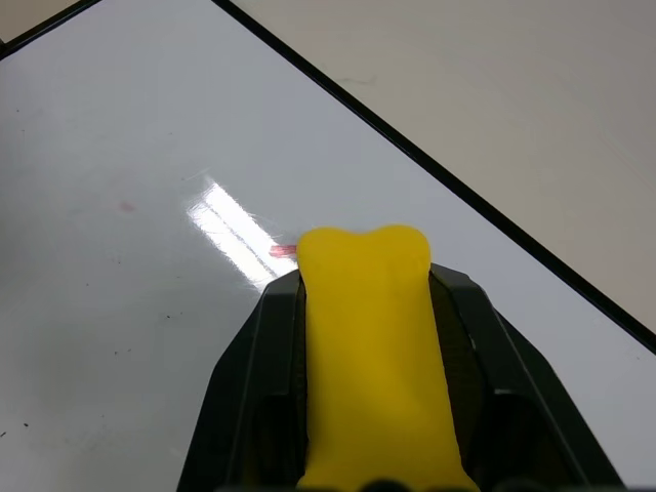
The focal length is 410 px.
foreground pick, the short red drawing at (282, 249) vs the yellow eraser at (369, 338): the yellow eraser
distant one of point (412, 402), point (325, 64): point (325, 64)
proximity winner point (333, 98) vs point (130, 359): point (130, 359)
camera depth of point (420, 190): 0.121 metres
